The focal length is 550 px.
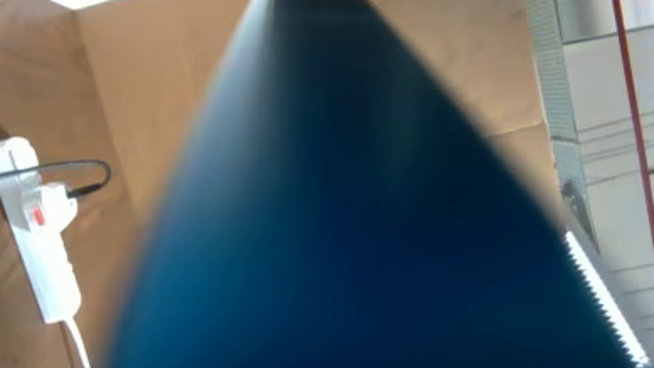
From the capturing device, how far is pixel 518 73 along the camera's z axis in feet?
3.237

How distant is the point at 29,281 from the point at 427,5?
755mm

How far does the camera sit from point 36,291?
0.569 m

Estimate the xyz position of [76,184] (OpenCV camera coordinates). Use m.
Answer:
(-0.359, 0.000, 0.757)

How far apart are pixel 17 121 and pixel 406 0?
651mm

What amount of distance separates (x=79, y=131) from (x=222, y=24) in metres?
0.308

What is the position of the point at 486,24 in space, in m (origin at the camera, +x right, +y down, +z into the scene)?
(0.276, -0.279, 0.969)

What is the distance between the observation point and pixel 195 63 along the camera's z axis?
95.2 centimetres

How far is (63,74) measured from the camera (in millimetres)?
810

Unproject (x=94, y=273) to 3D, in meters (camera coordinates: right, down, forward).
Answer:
(-0.326, 0.125, 0.745)

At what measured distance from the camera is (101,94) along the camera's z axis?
0.957 m

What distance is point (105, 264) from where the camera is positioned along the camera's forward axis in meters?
0.788

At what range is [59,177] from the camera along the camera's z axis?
71.0 centimetres

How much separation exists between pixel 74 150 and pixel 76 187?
0.068 metres

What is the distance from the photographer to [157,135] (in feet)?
3.185

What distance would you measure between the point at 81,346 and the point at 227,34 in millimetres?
567

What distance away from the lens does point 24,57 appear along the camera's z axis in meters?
0.691

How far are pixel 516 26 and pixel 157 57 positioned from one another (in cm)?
63.4
